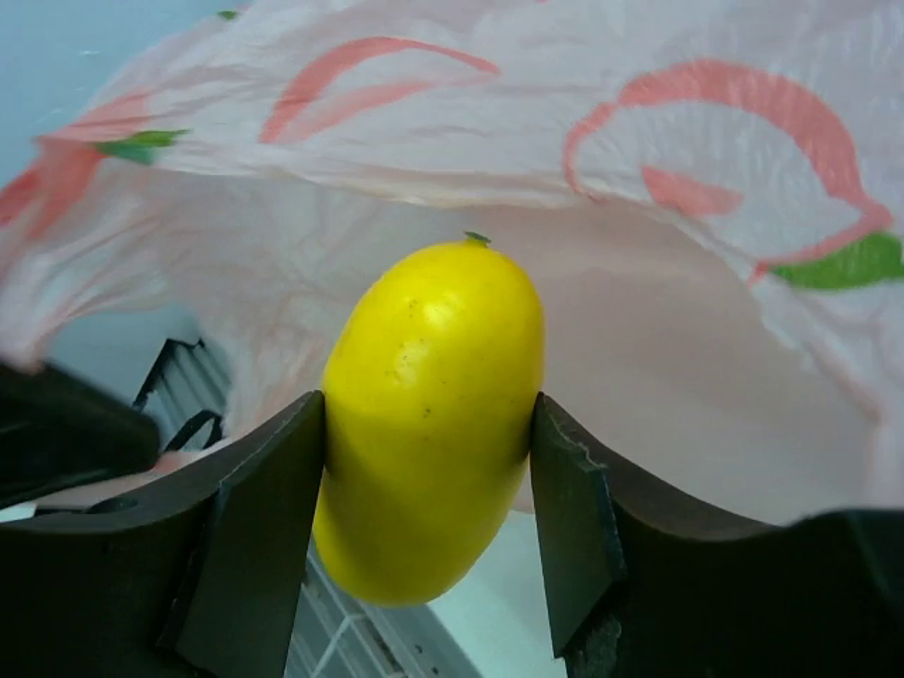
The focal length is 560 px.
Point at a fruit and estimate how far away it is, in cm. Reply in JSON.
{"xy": [428, 438], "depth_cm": 12.3}
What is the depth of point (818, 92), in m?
0.261
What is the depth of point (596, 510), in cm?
8.2
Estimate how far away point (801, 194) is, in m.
0.253
